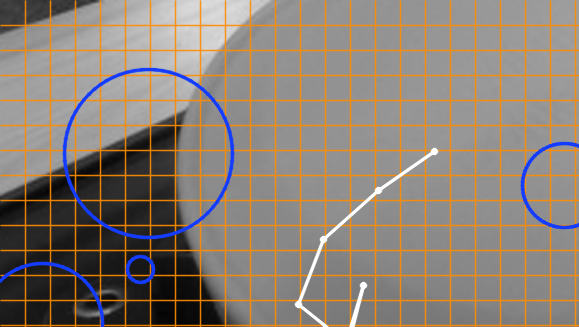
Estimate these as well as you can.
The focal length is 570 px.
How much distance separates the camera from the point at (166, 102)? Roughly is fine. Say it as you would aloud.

thirty-five centimetres

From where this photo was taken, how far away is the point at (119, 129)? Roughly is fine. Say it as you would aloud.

thirty-four centimetres

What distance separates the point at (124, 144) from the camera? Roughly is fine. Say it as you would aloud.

thirty-two centimetres

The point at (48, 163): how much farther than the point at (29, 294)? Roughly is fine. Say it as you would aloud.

five centimetres

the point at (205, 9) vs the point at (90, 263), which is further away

the point at (205, 9)

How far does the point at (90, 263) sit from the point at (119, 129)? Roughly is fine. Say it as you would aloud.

eight centimetres

